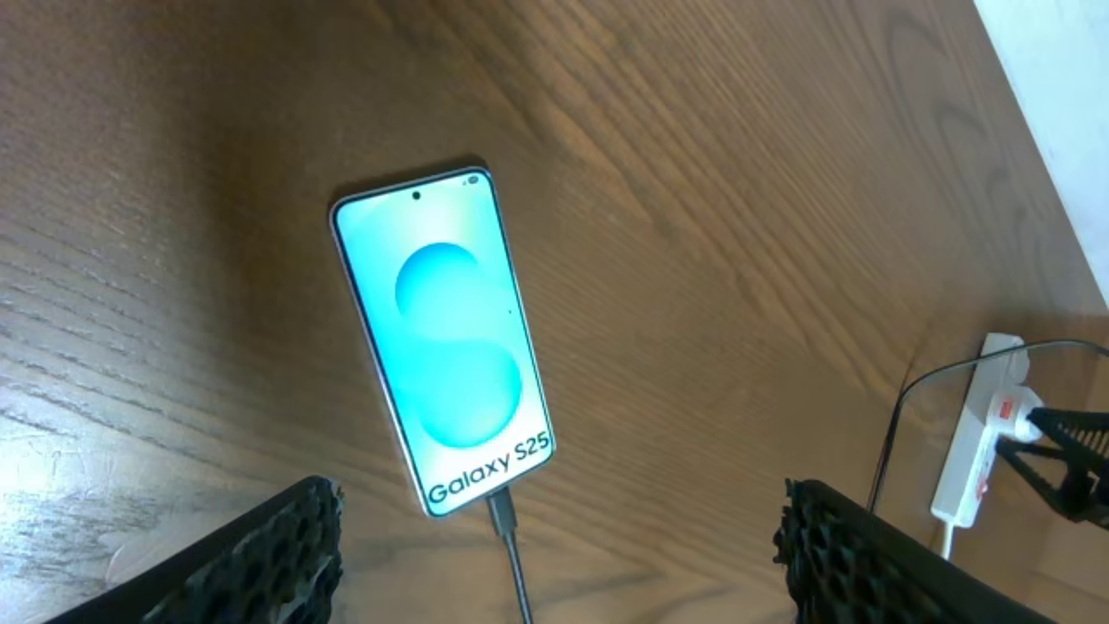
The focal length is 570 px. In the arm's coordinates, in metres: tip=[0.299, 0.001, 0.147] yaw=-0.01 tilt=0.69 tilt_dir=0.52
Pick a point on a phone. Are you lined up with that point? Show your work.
Phone: pixel (418, 231)
Spot straight below the gripper: (327, 355)
Error right in the picture: about 0.035 m
Error up in the picture: about 0.048 m
Picture right, in the arm's axes = (cos(yaw), sin(yaw)) = (cos(-0.01), sin(-0.01)) = (1.000, -0.010)
Picture up, in the arm's axes = (-sin(yaw), cos(yaw)) = (0.010, 1.000)
Move = error right * picture right + error up * picture up = 0.035 * (1.000, -0.010) + 0.048 * (0.010, 1.000) = (0.035, 0.048) m
New position = tip + move = (0.299, 0.001) + (0.035, 0.048) = (0.334, 0.049) m
Distance to move = sqrt(0.035^2 + 0.048^2) = 0.059 m
Lined up (within 0.02 m)? 0.059 >= 0.02, so no
